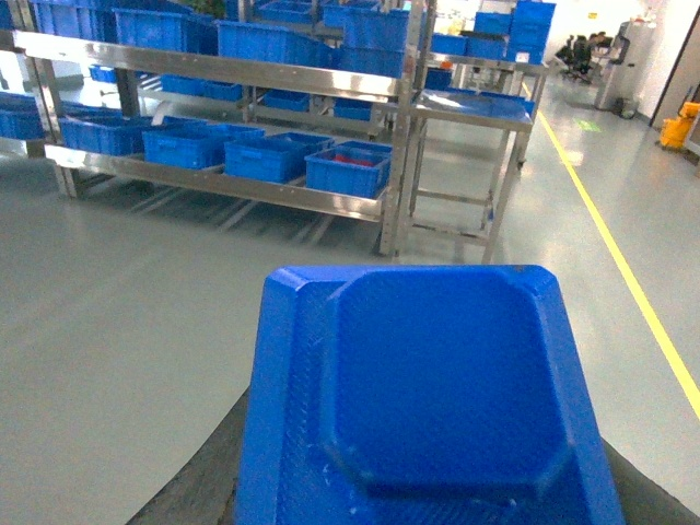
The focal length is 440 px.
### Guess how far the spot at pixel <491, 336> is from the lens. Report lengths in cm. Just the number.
6.4

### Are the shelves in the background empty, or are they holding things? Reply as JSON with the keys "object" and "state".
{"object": "shelves", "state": "holding things"}

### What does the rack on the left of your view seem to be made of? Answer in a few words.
Silvery metal, probably steel

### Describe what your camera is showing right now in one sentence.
A smooth blue object fills the lower foreground over a grey floor, with metal shelves of blue bins behind it and a yellow line running along the floor to the right.

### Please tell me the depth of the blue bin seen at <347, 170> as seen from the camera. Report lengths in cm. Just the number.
208.0

